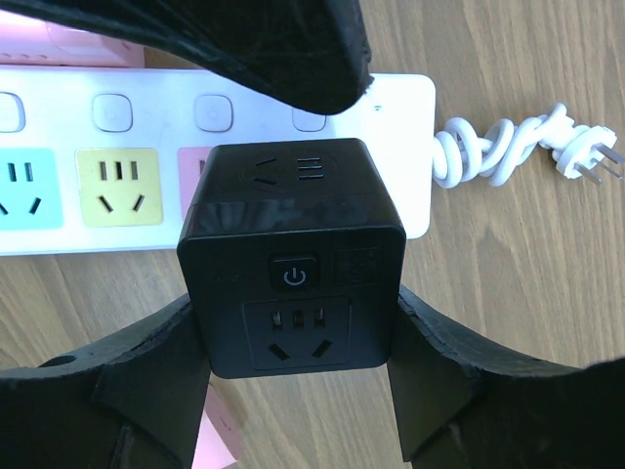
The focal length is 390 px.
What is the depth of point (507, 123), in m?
0.19
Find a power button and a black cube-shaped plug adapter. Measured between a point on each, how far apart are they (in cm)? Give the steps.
Power button: pixel (294, 273), depth ≈ 10.4 cm
Black cube-shaped plug adapter: pixel (291, 246), depth ≈ 9.9 cm
Gap in the image plane ≈ 0.7 cm
Depth gap = 10.4 - 9.9 = 0.5 cm
Distance = √(gap in the image plane² + depth gap²) = √(0.7² + 0.5²) = 0.9 cm
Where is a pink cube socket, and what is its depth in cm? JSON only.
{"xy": [31, 41], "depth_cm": 13.2}
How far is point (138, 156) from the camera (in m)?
0.17
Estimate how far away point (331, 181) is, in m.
0.12
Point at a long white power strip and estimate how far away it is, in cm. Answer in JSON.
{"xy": [104, 147], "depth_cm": 16.3}
